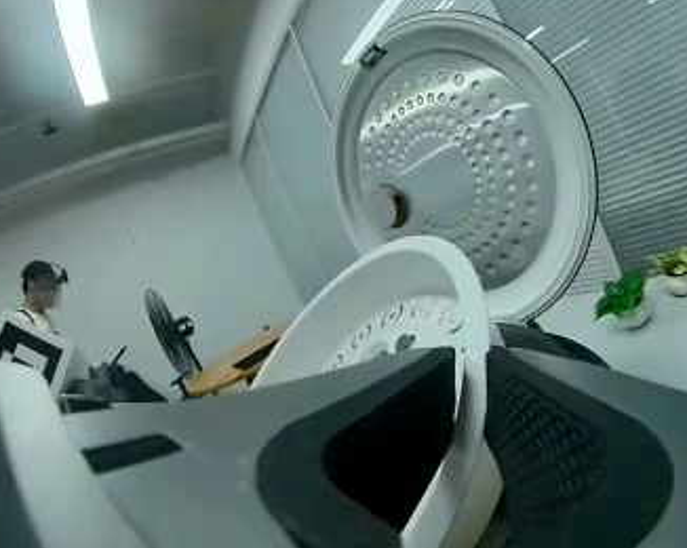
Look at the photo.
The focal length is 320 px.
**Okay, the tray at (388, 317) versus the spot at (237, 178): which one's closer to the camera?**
tray at (388, 317)

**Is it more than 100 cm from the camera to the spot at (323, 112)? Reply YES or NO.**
YES

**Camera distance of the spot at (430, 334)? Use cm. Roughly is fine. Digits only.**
17

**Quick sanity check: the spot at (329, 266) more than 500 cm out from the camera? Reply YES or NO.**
NO

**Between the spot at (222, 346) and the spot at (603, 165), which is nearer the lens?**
spot at (603, 165)

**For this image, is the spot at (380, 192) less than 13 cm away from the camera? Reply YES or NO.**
NO

